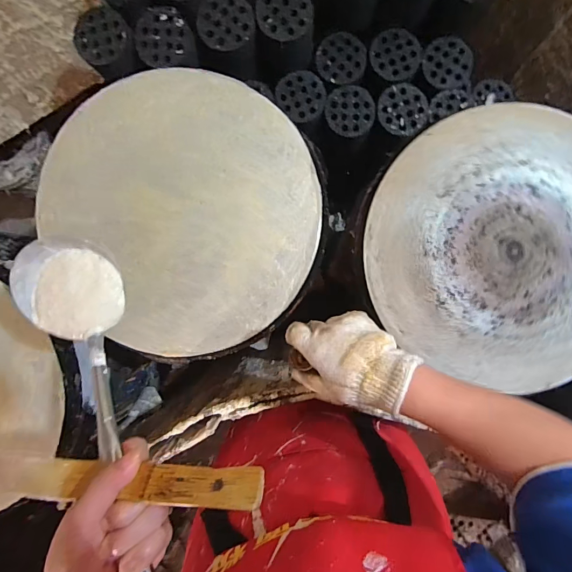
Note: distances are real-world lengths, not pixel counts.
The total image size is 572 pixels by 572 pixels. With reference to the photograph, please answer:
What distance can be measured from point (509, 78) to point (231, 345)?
0.927 m

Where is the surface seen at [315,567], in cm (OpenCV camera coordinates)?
(2.0, 18.2, 22.5)

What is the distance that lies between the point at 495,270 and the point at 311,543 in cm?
39.9

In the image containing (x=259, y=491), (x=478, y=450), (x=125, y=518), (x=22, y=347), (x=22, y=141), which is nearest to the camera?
(x=259, y=491)

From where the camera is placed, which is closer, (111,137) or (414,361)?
(414,361)

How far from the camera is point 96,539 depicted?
25.2cm

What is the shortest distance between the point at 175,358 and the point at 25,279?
21.8 centimetres

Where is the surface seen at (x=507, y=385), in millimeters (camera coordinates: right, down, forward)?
(305, 137, 478)

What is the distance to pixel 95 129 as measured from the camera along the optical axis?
0.524 meters

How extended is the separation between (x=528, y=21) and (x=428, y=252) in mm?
648

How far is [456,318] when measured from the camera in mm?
479

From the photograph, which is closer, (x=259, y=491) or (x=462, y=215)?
(x=259, y=491)

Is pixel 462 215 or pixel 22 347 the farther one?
pixel 22 347

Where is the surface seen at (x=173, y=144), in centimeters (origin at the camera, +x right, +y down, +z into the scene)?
(-14.7, -18.7, 51.0)

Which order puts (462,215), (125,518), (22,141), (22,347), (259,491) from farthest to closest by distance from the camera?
(22,141)
(22,347)
(462,215)
(125,518)
(259,491)

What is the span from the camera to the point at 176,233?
509mm

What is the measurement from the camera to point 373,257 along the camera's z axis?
49.5 centimetres

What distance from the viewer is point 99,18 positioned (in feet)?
2.292

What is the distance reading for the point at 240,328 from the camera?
19.96 inches

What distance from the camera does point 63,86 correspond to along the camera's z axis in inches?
36.66

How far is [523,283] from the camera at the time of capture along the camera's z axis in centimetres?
47.2

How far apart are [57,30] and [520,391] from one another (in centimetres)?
112.7

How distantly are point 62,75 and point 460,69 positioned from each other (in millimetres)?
884
